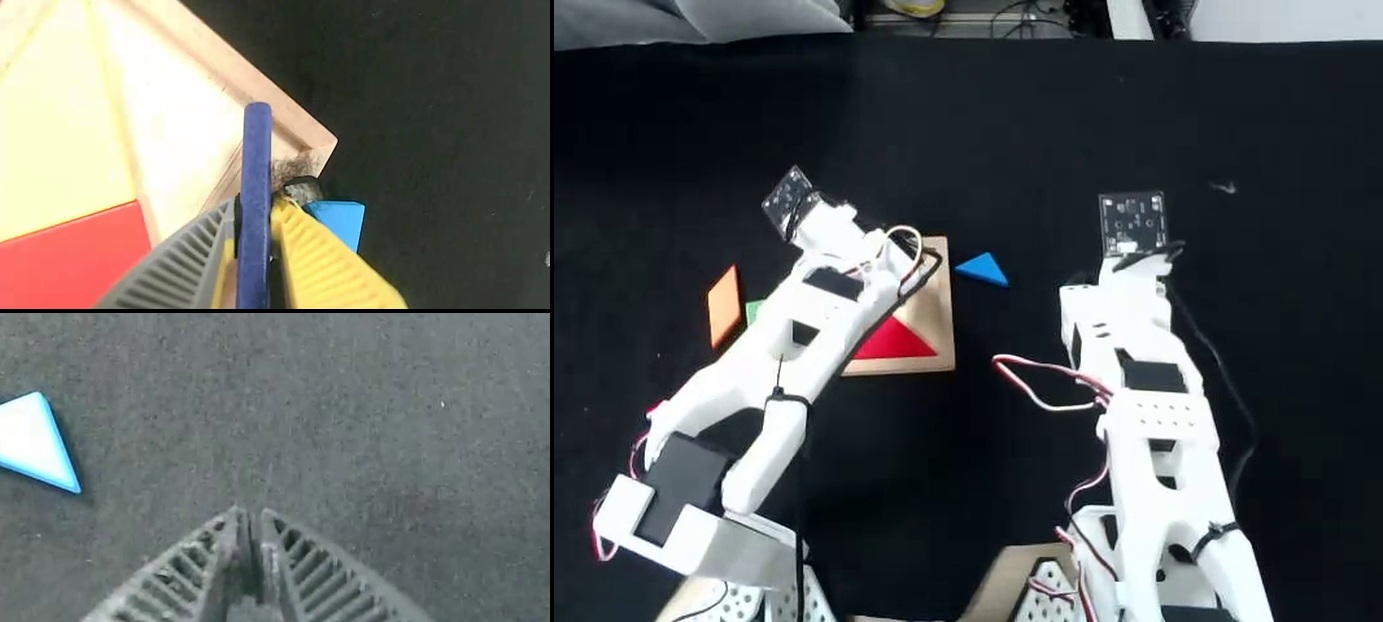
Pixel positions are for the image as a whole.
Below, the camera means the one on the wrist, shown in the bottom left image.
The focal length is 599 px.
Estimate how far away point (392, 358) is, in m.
0.21
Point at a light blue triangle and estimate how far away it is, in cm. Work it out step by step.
Location: (10, 442)
Edge pixels: (2, 466), (29, 393)
Size in the image = √((29 - 2)² + (466 - 393)²) = 78 px
Actual size ≈ 2.4 cm
Distance from the camera = focal length × actual size / size in the image = 599 × 2.4 / 78 = 18.4 cm
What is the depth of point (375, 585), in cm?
10.3
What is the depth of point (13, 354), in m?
0.20
